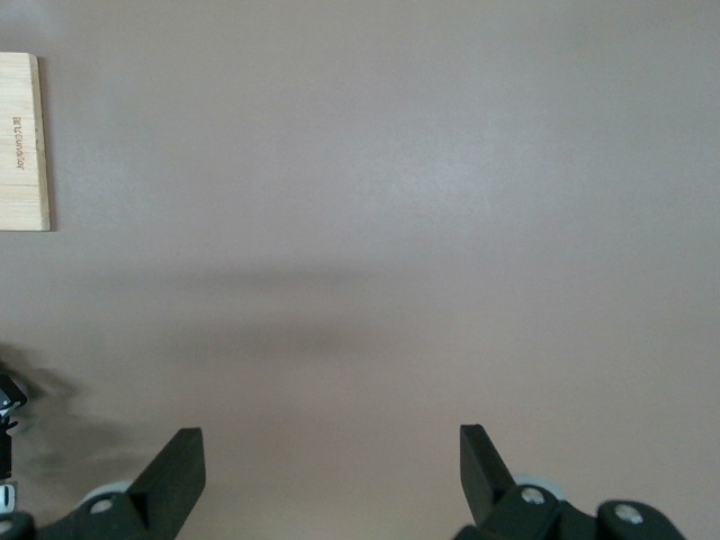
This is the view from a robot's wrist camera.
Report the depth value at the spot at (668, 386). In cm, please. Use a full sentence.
Looking through the camera, the spot at (668, 386) is about 63.3 cm away.
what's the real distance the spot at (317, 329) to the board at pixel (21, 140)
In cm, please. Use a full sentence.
A string stretched from the spot at (317, 329) to the board at pixel (21, 140) would measure 48.0 cm.
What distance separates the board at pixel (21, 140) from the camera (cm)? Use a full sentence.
The range from the camera to the board at pixel (21, 140) is 58.7 cm.
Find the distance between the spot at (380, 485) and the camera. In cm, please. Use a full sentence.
The spot at (380, 485) has a depth from the camera of 66.8 cm.
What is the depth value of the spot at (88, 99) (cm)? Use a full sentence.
Seen from the camera, the spot at (88, 99) lies at a depth of 59.8 cm.
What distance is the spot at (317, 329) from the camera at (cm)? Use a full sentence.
The image puts the spot at (317, 329) at a depth of 63.6 cm.
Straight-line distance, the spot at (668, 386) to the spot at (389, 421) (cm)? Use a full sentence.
The segment joining the spot at (668, 386) and the spot at (389, 421) has a length of 41.3 cm.
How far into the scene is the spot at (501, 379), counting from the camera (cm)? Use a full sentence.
The scene depth at the spot at (501, 379) is 63.9 cm.
